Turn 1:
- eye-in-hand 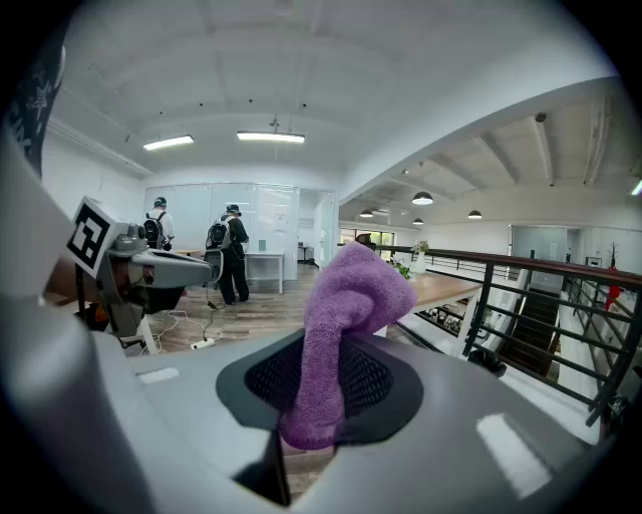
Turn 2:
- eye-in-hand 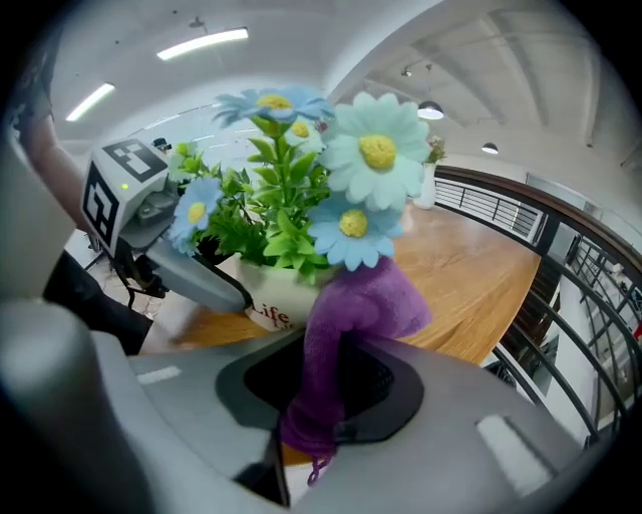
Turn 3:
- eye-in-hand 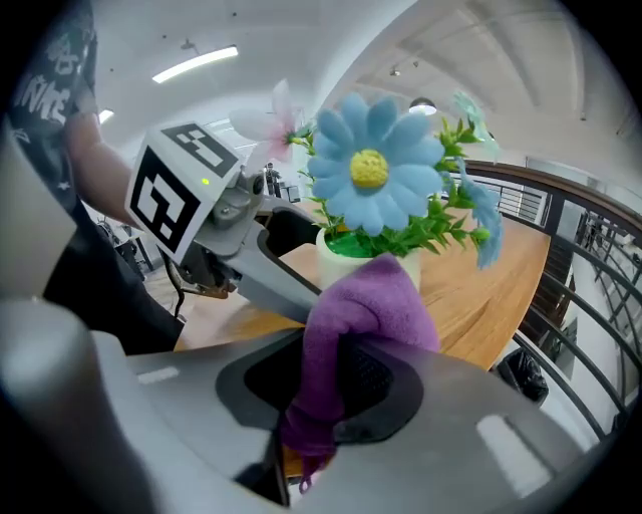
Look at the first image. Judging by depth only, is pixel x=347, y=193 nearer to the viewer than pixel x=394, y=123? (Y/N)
N
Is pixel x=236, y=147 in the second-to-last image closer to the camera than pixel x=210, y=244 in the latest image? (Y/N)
N
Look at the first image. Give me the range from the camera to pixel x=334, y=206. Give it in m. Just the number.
3.97
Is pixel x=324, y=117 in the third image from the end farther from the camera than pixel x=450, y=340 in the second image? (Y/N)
Y
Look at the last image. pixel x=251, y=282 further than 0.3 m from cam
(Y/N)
N
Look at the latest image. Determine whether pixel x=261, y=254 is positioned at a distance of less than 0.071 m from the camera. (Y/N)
N
